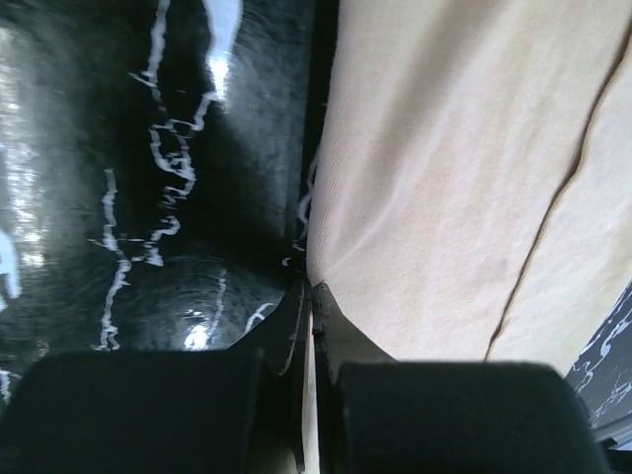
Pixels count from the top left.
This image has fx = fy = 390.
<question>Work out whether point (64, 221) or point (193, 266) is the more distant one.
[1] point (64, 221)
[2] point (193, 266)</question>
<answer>[2]</answer>
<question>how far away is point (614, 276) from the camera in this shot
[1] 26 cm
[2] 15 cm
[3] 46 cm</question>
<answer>[1]</answer>
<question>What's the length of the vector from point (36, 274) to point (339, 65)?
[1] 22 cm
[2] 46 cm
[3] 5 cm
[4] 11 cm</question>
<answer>[4]</answer>
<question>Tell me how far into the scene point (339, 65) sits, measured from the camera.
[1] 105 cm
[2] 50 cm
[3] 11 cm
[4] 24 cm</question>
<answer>[3]</answer>
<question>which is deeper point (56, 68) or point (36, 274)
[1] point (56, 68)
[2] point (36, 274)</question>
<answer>[2]</answer>
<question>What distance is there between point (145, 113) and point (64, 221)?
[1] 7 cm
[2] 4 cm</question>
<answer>[2]</answer>
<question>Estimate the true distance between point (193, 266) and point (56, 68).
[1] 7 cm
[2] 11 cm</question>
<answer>[1]</answer>
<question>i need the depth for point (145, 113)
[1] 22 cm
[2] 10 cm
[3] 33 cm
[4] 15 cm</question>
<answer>[2]</answer>
